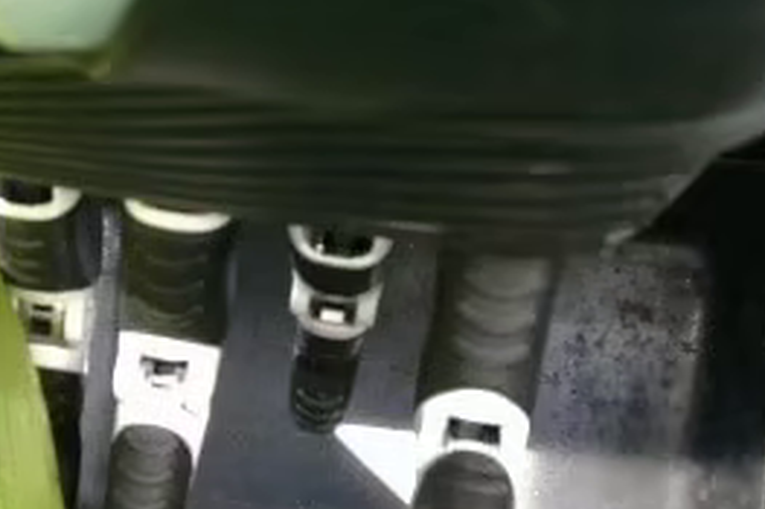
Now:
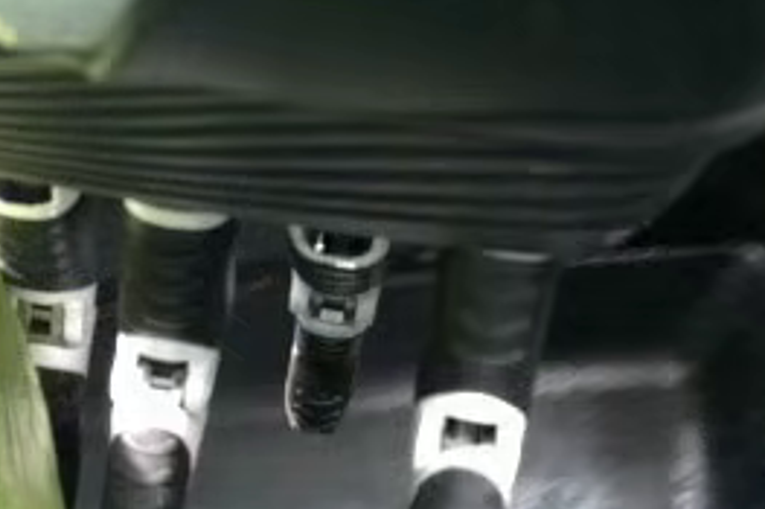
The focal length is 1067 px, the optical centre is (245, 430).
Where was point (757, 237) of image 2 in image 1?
out of view
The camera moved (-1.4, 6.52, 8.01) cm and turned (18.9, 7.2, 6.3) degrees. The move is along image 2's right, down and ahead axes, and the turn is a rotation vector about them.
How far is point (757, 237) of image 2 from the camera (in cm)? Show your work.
In image 1: out of view, so can't triangulate
Depth by eye ≈ 30.1 cm
